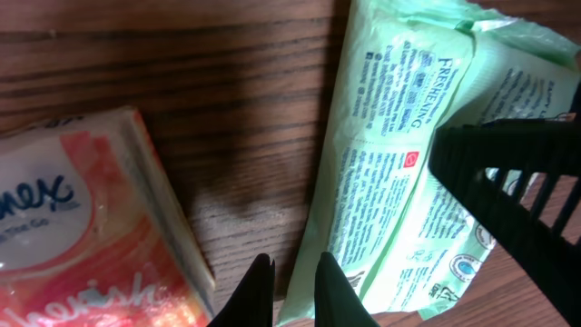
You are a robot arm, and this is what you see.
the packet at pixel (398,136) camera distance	3 in
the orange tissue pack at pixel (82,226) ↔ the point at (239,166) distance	2 in
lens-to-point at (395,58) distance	3 in
